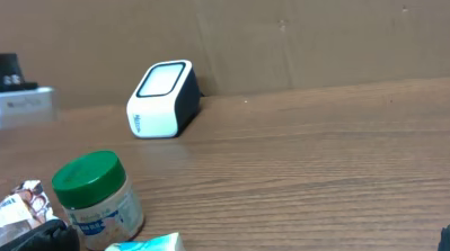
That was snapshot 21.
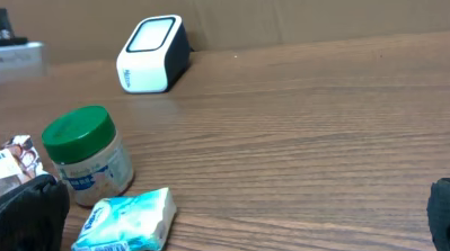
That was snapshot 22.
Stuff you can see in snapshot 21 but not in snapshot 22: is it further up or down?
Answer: up
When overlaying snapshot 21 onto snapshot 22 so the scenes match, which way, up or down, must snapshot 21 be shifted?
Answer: up
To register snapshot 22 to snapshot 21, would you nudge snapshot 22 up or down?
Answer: down
